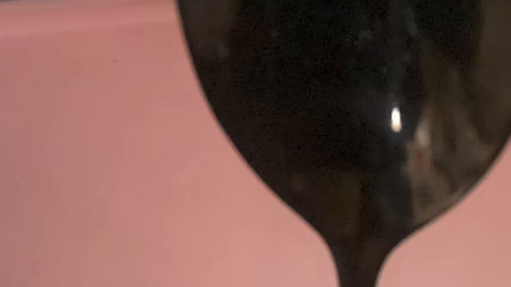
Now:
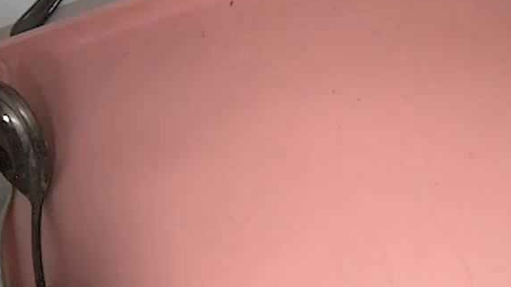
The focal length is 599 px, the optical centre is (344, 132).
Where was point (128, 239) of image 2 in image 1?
out of view
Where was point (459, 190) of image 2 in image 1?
out of view
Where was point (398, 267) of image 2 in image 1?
out of view
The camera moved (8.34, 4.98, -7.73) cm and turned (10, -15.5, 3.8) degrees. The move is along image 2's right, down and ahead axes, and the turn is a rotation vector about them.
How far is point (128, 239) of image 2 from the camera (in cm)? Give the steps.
Same point in image 1: out of view, so can't triangulate
Estimated depth ≈ 27.6 cm
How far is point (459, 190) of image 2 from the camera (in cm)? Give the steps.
Same point in image 1: out of view, so can't triangulate
Estimated depth ≈ 21.8 cm
